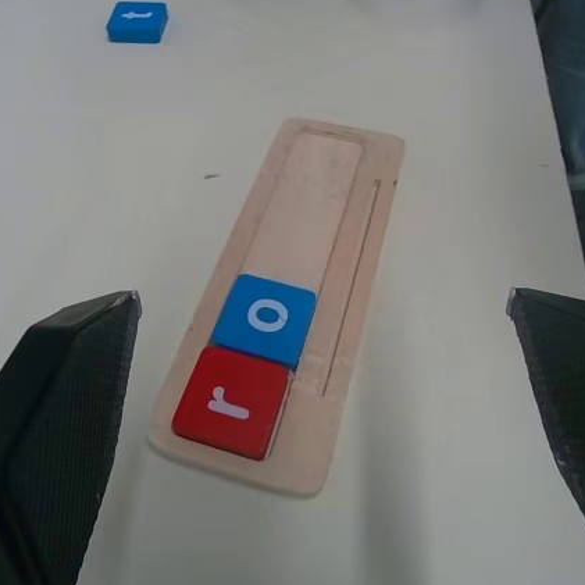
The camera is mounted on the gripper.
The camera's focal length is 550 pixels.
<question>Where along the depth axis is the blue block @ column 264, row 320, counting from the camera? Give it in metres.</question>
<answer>0.172 metres</answer>
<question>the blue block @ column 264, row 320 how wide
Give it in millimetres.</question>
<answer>28 millimetres</answer>
